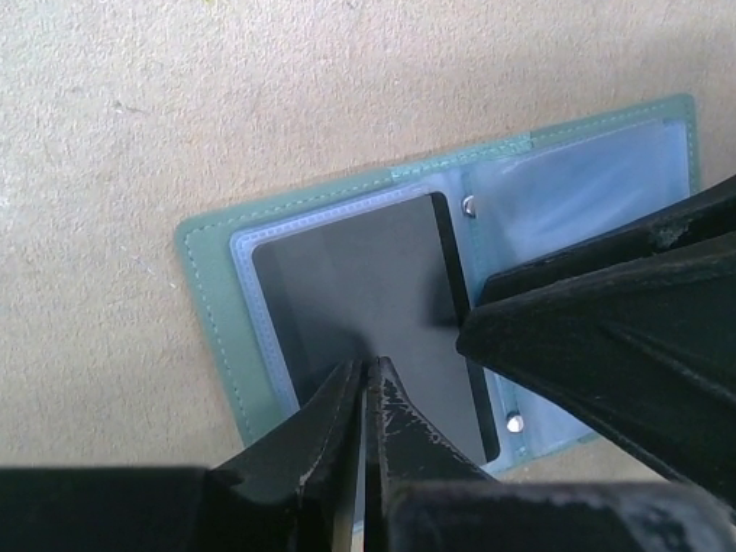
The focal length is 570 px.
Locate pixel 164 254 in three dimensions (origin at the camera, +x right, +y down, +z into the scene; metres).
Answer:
(-0.051, -0.005, 0.145)

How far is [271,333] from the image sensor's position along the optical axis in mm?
154

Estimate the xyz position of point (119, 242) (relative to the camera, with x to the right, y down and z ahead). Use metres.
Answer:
(-0.061, -0.008, 0.142)

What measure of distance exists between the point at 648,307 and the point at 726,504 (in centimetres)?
4.5

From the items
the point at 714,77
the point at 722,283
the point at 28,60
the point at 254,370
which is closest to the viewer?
the point at 722,283

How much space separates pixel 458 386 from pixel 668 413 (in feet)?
0.198

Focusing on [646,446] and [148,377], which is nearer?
[646,446]

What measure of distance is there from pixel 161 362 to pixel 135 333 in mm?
10

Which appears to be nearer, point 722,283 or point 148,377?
point 722,283

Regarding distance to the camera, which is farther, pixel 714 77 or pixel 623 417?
pixel 714 77

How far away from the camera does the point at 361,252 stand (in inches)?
6.11

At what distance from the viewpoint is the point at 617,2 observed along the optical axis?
6.45 inches

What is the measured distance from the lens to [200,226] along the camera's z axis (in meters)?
0.145

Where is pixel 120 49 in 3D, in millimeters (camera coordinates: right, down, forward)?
(-58, -53, 134)

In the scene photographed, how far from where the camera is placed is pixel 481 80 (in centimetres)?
15.8

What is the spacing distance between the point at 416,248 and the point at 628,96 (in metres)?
0.083

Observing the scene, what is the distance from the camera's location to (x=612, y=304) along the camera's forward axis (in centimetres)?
12.2

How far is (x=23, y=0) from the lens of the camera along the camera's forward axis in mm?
128

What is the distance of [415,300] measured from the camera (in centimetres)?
16.1

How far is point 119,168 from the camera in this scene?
13.9 centimetres

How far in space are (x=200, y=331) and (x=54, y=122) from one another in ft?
0.199

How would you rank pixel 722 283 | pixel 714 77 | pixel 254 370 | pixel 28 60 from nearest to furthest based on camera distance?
pixel 722 283 → pixel 28 60 → pixel 254 370 → pixel 714 77

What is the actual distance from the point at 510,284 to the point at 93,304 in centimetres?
11.0
